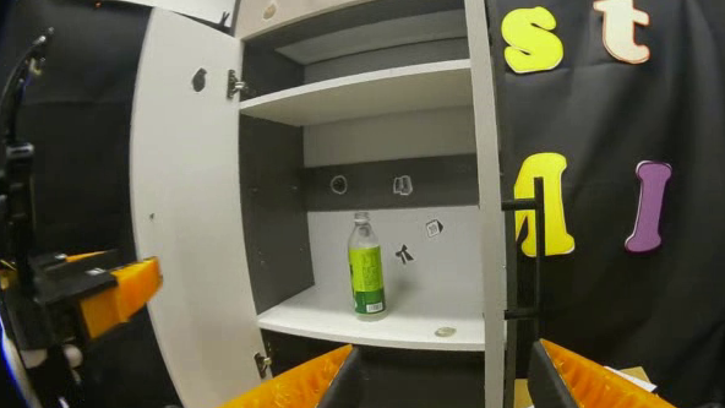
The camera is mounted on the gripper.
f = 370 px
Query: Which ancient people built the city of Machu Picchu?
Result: The Inca built Machu Picchu.
Query: Give the 3D distance separating pixel x=211, y=213 and the bottle at x=364, y=266. Say it as you would aloud.
Result: Twenty-nine centimetres.
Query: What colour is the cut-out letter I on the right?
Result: The letter I is purple.
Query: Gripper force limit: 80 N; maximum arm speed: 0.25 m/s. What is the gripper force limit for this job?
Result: 80 N
Query: Is the bottle at x=364, y=266 nearer to the point the photo was taken from than pixel x=668, y=344?
Result: Yes.
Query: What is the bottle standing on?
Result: The bottle is standing on the bottom shelf of the open cabinet.
Query: Verify: pixel x=260, y=244 has smaller depth from the camera than pixel x=211, y=213.
Result: No.
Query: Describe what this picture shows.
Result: An open cabinet with a bottle inside stands against black sheeting, with big cut-out letters to the right and orange gripper fingers in the foreground.
